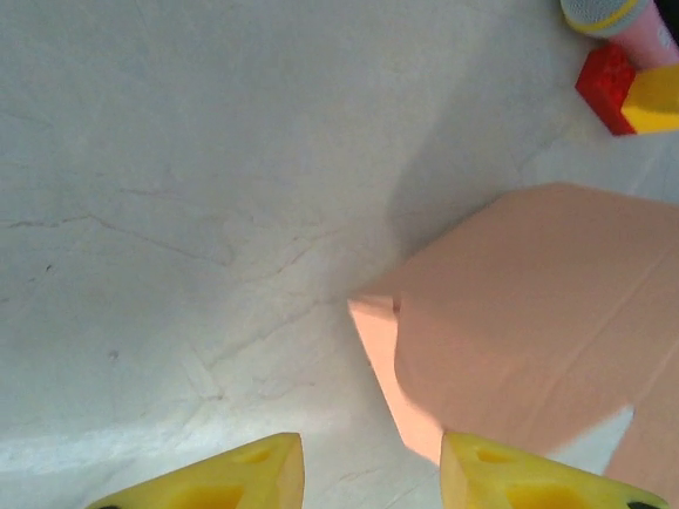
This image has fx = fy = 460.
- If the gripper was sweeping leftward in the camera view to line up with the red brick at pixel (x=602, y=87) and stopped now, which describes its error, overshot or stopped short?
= overshot
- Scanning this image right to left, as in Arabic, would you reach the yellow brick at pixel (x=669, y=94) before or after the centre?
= before
